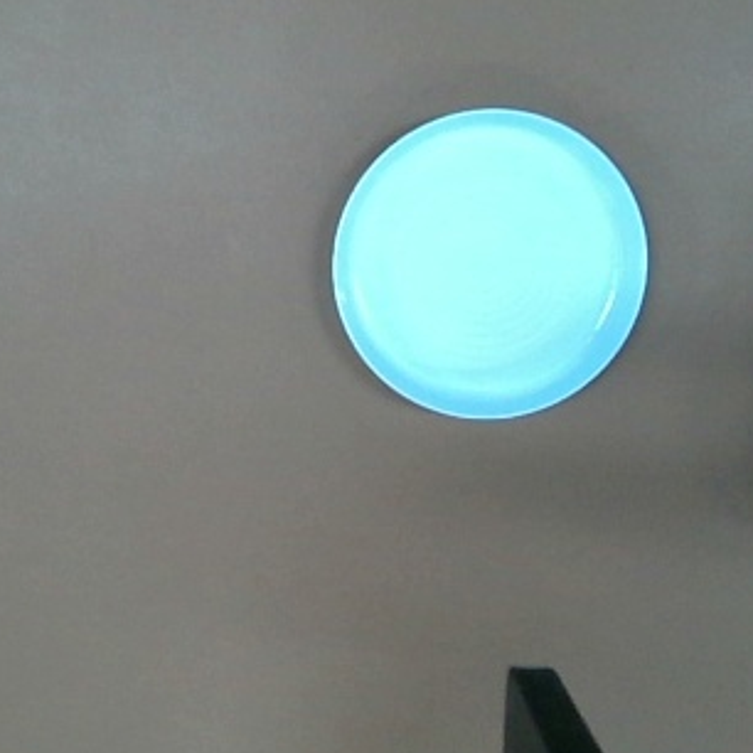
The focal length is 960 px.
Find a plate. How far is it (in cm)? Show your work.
Pixel: (490, 237)
Endpoints: (333, 263), (645, 263)
Size in the image = 645 - 333 = 312 px
True size ≈ 18.6 cm
Depth = focal length * true size / size in the image = 960 * 18.6 / 312 = 57.2 cm
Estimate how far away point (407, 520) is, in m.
0.622
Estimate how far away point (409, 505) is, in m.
0.620
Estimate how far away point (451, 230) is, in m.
0.582
